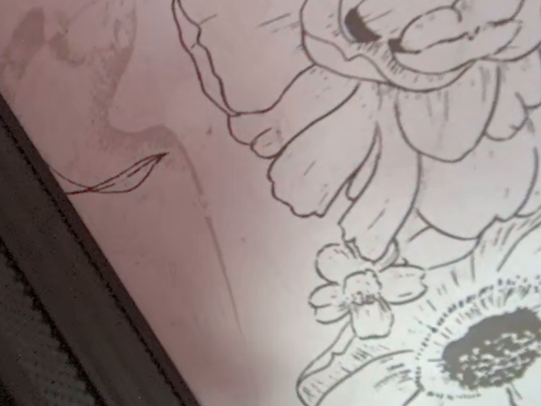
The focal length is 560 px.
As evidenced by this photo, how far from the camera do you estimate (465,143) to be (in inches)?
5.60

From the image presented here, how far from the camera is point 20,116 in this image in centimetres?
14.1

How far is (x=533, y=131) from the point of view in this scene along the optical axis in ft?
0.466

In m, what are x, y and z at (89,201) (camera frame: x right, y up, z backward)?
(-0.049, 0.000, -0.145)

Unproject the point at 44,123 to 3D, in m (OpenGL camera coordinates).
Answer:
(-0.061, 0.020, -0.141)

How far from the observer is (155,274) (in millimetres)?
148

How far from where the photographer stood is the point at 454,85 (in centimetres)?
14.0

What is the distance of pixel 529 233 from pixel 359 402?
0.054 meters

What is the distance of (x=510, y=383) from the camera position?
0.498ft

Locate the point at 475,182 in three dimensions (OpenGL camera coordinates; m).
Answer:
(0.043, 0.005, -0.144)

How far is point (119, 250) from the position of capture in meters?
0.147

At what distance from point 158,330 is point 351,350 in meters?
0.049

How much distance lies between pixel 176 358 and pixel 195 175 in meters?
0.047

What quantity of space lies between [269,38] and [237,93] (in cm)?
1.4

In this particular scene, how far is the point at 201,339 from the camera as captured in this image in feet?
0.496

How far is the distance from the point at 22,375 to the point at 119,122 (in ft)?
0.226

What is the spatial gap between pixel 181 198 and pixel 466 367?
0.076 m

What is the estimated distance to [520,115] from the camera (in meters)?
0.141
